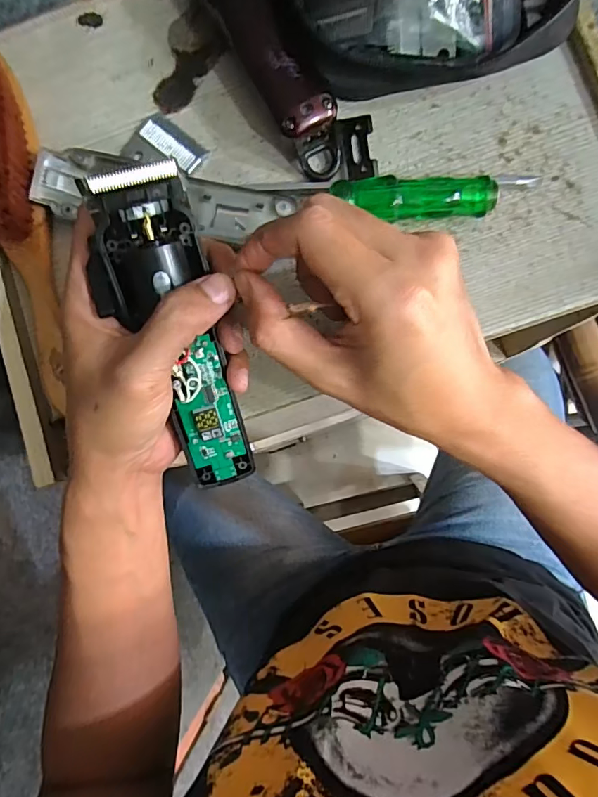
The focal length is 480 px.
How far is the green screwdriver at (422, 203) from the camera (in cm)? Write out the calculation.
Edge pixels: (330, 187), (534, 185)
True size across the line of sight ≈ 11.6 cm
Size in the image = √((534 − 330)² + (187 − 185)²) = 204 px
Depth = focal length × true size / size in the image = 480 × 11.6 / 204 = 27.3 cm
